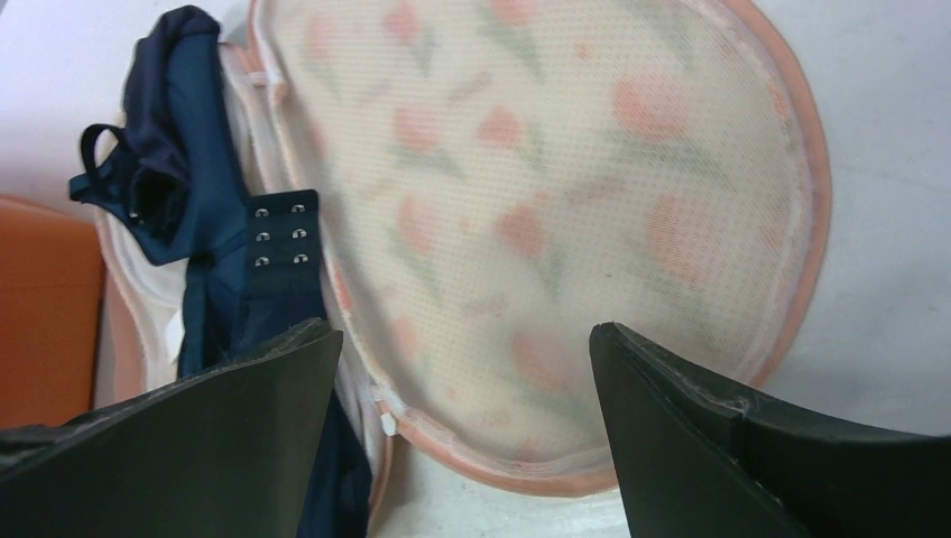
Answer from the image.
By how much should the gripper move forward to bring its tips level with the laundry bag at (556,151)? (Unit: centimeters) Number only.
7.2
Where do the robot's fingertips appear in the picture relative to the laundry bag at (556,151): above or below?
below
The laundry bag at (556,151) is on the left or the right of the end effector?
right
